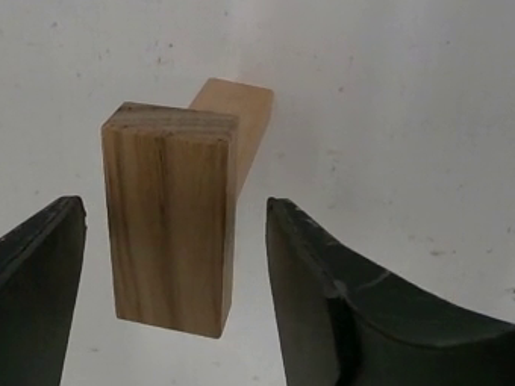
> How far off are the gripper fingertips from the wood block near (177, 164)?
2 cm
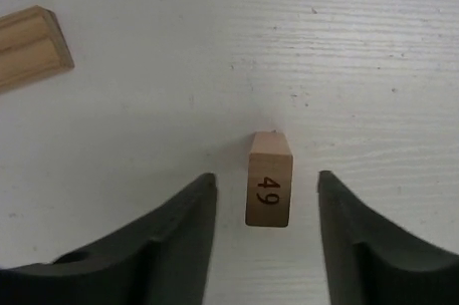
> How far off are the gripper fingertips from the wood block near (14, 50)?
14 cm
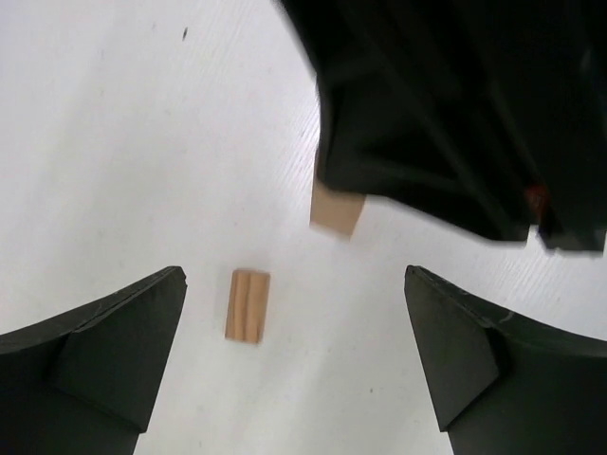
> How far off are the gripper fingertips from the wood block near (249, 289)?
17 cm
